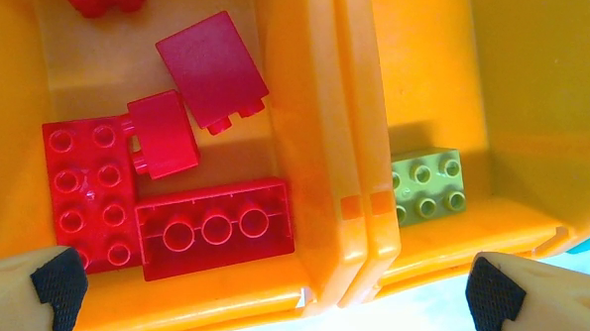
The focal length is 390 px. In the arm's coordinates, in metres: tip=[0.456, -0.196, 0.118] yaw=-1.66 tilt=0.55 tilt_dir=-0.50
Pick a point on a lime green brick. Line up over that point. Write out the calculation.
Lime green brick: pixel (426, 175)
Where the gripper would land: (232, 214)
Error right in the image: about 0.092 m
Error up in the image: about 0.014 m
Image right, in the arm's axes = (cos(yaw), sin(yaw)) = (cos(-1.66), sin(-1.66)) = (-0.089, -0.996)
Image up, in the arm's axes = (-sin(yaw), cos(yaw)) = (0.996, -0.089)
Move = error right * image right + error up * image up = 0.092 * (-0.089, -0.996) + 0.014 * (0.996, -0.089) = (0.006, -0.093) m
Target = tip + move = (0.456, -0.196) + (0.006, -0.093) = (0.462, -0.289) m
Distance to move = sqrt(0.006^2 + (-0.093)^2) = 0.093 m
Lined up before moving (within 0.02 m)? 0.093 >= 0.02, so no
